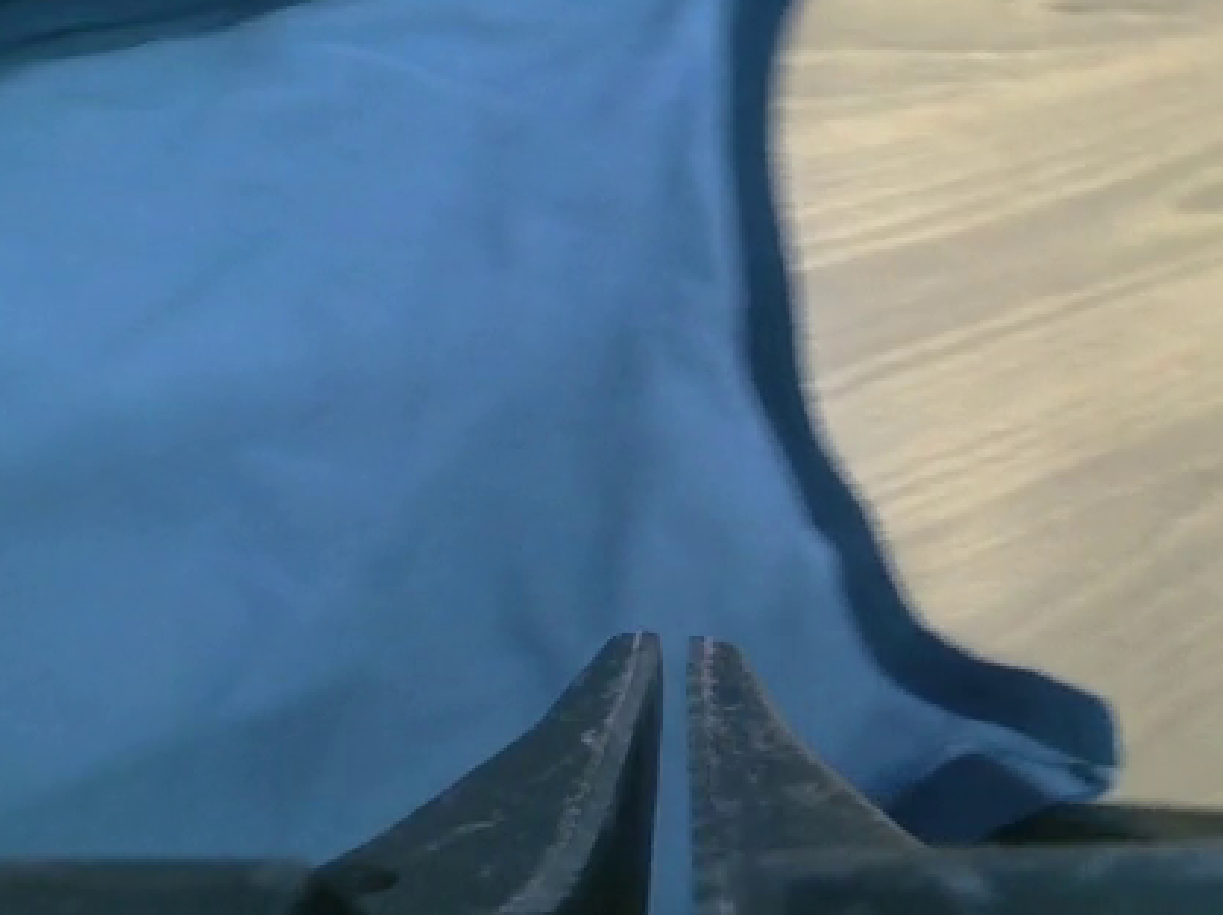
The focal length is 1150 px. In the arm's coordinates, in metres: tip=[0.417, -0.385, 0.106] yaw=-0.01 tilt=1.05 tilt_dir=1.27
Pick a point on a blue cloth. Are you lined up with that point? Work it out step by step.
Blue cloth: pixel (283, 312)
Spot straight below the gripper: (494, 654)
Error right in the picture ≈ -0.042 m
Error up in the picture ≈ 0.063 m
Picture right, in the arm's axes = (cos(yaw), sin(yaw)) = (cos(-0.01), sin(-0.01)) = (1.000, -0.010)
Picture up, in the arm's axes = (-sin(yaw), cos(yaw)) = (0.010, 1.000)
Move = error right × picture right + error up × picture up = -0.042 × (1.000, -0.010) + 0.063 × (0.010, 1.000) = (-0.041, 0.063) m
Goal = tip + move = (0.417, -0.385) + (-0.041, 0.063) = (0.376, -0.322) m
Length of the move = √((-0.041)² + 0.063²) = 0.075 m
Lined up (within 0.02 m)? 0.075 ≥ 0.02, so no
